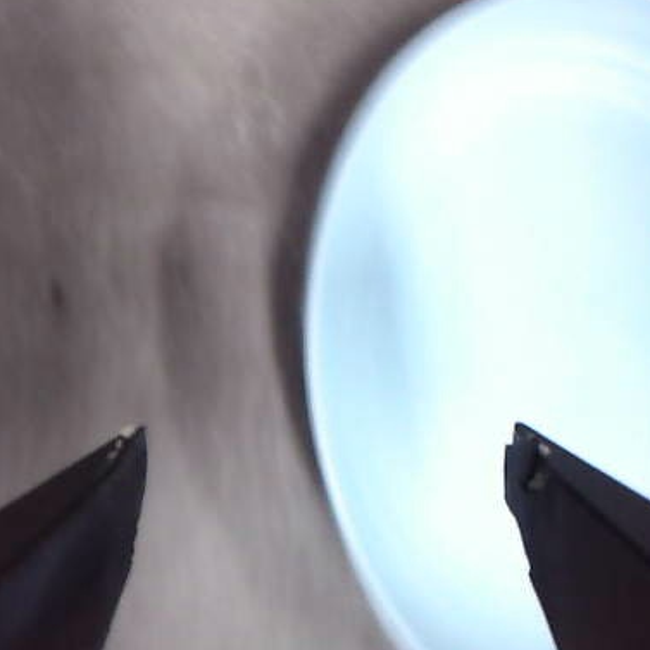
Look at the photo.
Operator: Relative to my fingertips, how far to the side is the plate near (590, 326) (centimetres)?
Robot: Right by 7.5 cm
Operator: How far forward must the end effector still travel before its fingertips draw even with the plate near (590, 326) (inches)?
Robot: 3.6 in
